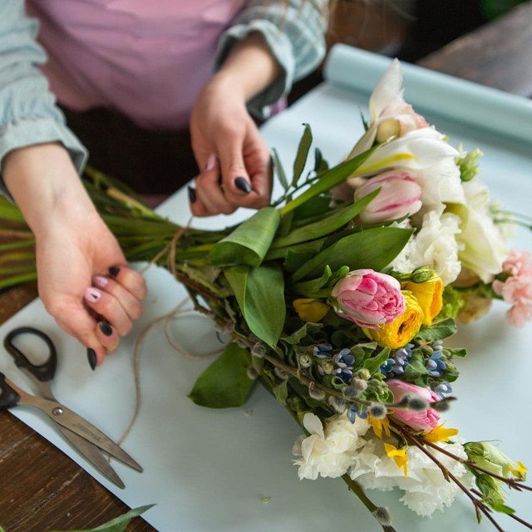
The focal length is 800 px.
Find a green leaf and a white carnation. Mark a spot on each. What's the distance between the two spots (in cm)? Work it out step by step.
Green leaf: at (358, 252), depth ≈ 56.2 cm
White carnation: at (417, 477), depth ≈ 53.7 cm
Gap in the image plane ≈ 15.6 cm
Depth gap = 56.2 - 53.7 = 2.5 cm
Straight-line distance = √(gap in the image plane² + depth gap²) = √(15.6² + 2.5²) = 15.8 cm
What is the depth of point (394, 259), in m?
0.56
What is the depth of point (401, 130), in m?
0.59
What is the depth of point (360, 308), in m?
0.53
